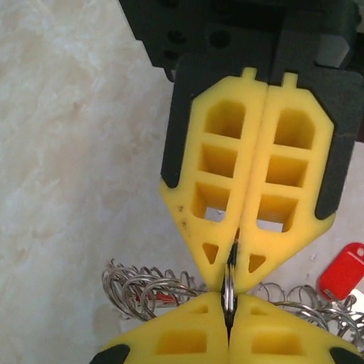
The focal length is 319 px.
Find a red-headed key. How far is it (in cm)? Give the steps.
Pixel: (345, 270)
Edges: (333, 261), (358, 282)
Apparent size = sqrt((358 - 333)^2 + (282 - 261)^2) = 33 px
Actual size: about 2.3 cm
Depth = focal length * actual size / apparent size = 319 * 2.3 / 33 = 22.2 cm
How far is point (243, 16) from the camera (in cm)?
9.0
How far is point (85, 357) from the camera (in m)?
0.241
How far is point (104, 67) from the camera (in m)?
0.337
